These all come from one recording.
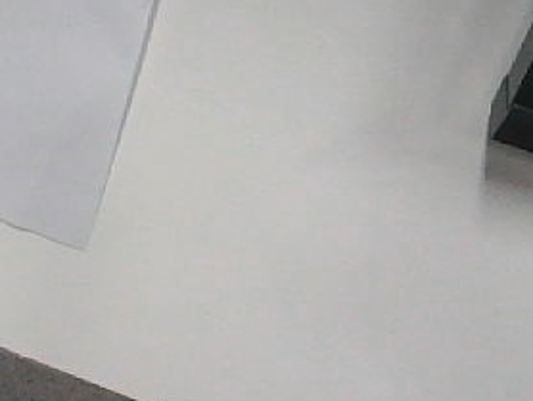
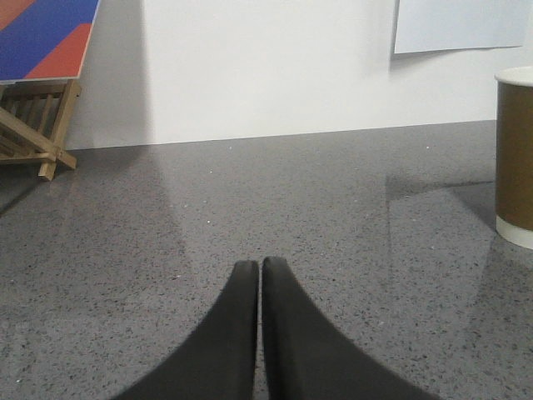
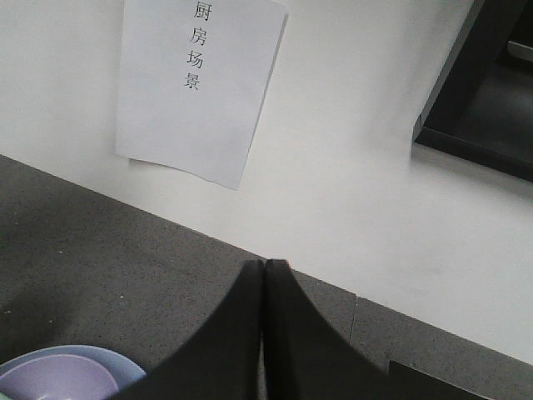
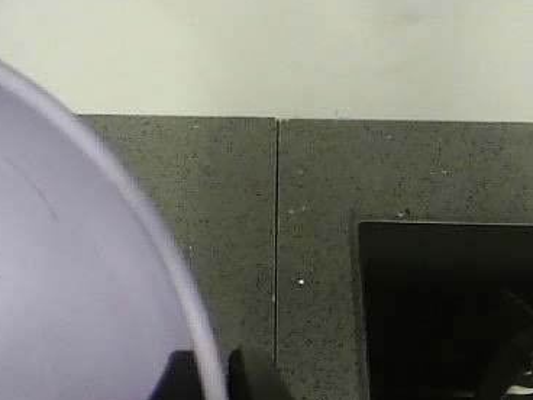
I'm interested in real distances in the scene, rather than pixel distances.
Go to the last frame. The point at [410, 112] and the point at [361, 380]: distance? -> 22.8cm
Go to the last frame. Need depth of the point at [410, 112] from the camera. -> 58.1cm
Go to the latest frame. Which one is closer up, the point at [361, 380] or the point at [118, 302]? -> the point at [118, 302]
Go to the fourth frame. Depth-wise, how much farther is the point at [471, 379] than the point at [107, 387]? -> 31.0cm
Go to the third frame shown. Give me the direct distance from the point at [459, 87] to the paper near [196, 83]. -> 33.5cm
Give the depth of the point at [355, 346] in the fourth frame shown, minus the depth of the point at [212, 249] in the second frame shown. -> 12.9cm
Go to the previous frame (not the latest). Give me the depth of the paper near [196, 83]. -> 58.1cm
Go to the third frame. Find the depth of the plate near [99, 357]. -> 47.5cm
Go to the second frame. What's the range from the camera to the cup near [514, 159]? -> 31.5cm
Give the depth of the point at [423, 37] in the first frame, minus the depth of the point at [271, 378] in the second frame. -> 44.4cm
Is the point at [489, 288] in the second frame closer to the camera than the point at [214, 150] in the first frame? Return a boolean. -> true
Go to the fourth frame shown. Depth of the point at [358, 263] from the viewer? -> 50.7cm
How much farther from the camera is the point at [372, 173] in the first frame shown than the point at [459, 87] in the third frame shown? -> 14.5cm
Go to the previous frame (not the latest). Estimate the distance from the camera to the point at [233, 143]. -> 61.5cm
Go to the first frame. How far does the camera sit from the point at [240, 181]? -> 60.3cm
